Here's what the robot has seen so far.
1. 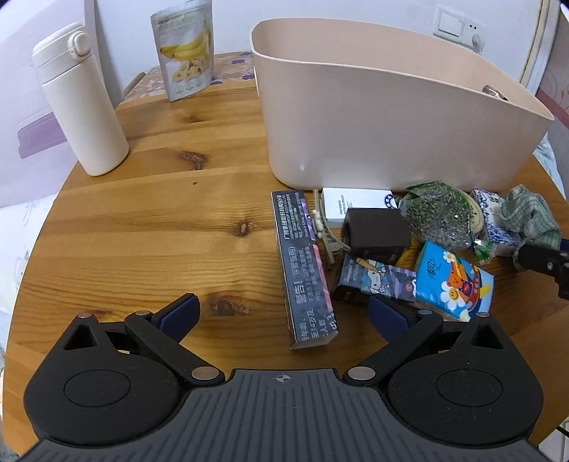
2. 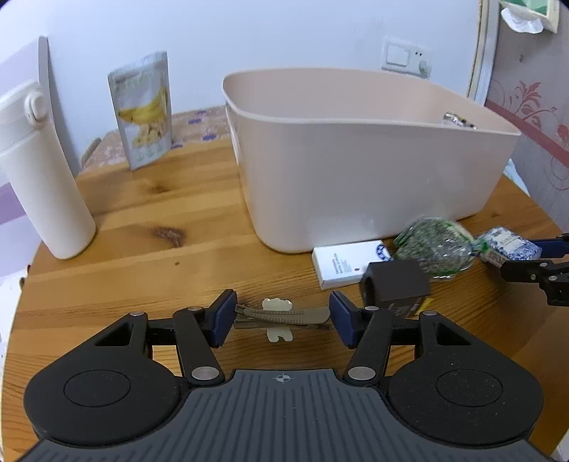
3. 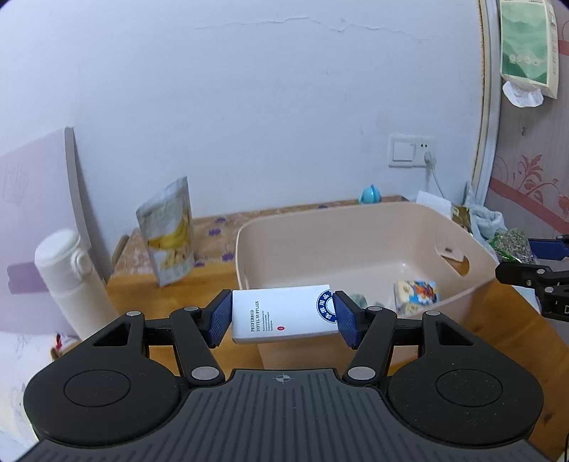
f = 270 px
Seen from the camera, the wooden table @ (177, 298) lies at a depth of 0.39 m.
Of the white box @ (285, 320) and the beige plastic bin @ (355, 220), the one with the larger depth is the beige plastic bin.
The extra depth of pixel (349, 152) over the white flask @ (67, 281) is 0.44 m.
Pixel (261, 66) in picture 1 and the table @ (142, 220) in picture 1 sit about 0.16 m from each other.
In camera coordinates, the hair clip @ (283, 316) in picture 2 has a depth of 0.15 m.
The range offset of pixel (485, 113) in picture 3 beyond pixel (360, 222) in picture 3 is 0.24 m.
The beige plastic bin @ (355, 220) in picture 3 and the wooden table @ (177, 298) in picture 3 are 0.30 m apart.
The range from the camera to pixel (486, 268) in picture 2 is 0.20 m.
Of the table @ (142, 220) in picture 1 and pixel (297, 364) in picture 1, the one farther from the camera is the table @ (142, 220) in picture 1.
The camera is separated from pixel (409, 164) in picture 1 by 0.19 m.
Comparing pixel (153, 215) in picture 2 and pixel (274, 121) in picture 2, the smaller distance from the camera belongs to pixel (274, 121) in picture 2.
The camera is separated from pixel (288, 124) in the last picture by 0.57 m.
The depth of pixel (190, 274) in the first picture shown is 0.19 m.
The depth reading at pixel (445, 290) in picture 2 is 0.19 m.
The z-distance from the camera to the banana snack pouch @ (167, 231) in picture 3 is 0.39 m.
